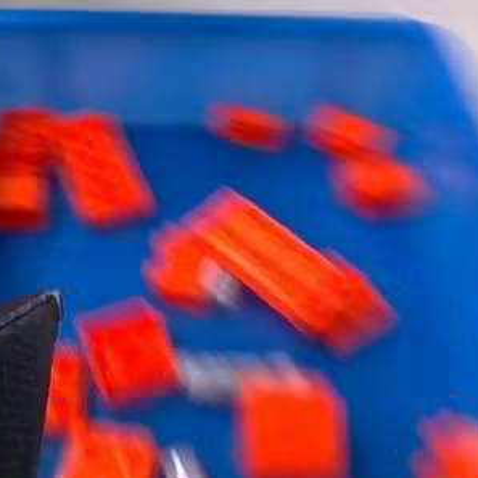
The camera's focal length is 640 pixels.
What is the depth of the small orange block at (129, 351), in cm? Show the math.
True size: about 3.2 cm
Edge pixels: (89, 365), (170, 338)
Size in the image = sqrt((170 - 89)^2 + (365 - 338)^2) = 85 px
Depth = focal length * true size / size in the image = 640 * 3.2 / 85 = 24.1 cm
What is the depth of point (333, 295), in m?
0.25
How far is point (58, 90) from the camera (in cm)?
29.5
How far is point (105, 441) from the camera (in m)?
0.21
